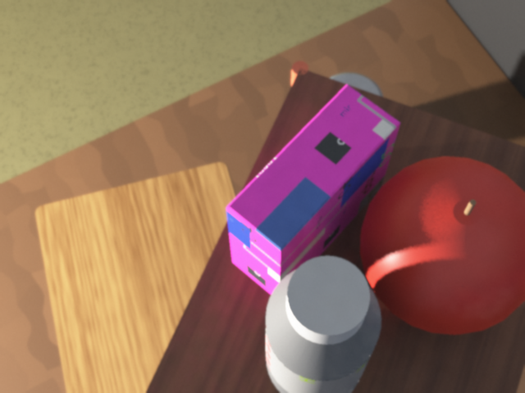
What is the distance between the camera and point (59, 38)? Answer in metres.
About 2.044 m
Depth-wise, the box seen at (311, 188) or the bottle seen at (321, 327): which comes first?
The bottle
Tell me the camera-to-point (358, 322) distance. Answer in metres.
About 0.299 m
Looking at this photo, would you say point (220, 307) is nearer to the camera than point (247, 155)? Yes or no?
Yes
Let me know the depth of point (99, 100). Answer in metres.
About 1.970 m
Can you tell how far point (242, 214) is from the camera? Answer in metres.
About 0.347 m
